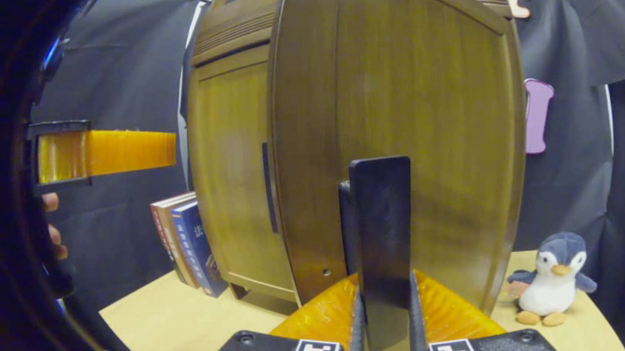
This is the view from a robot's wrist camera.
Q1. Along the viewing direction, how far away is the toy penguin at pixel (549,278)? (in inches) Roughly is fine. Number only.
A1. 10

Q2. Along the viewing direction, how far away is the point at (380,61)? (in inches) Roughly is fine. Number only.
A2. 6

Q3. Along the viewing direction, how far away is the point at (348,2)? (in inches) Roughly is fine. Number only.
A3. 5

Q4. Along the viewing direction, how far away is the point at (366,75)? (in inches) Roughly is fine. Number only.
A4. 6

